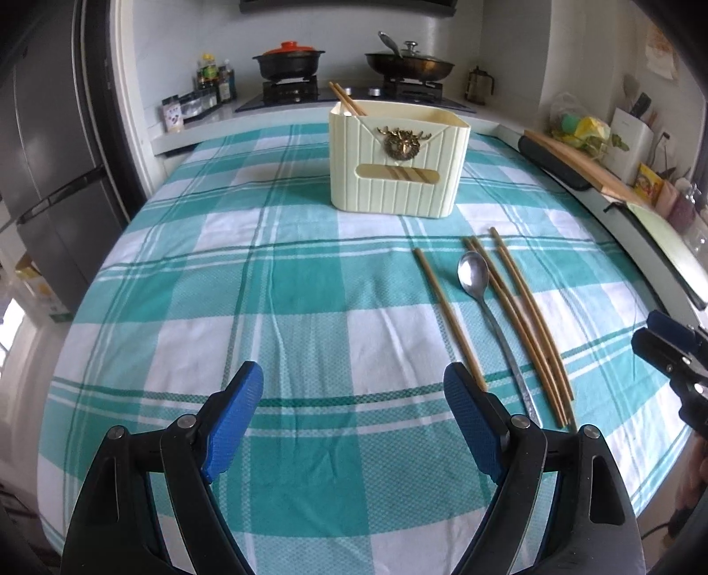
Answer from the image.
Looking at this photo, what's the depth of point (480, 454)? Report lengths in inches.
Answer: 2.8 inches
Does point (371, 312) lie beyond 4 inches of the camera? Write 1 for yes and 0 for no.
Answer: 1
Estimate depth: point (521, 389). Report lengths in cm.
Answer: 18.0 centimetres
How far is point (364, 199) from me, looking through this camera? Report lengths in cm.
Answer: 31.9 centimetres
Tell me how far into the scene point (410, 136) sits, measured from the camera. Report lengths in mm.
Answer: 251 millimetres
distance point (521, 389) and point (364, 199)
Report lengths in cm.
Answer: 26.6 centimetres
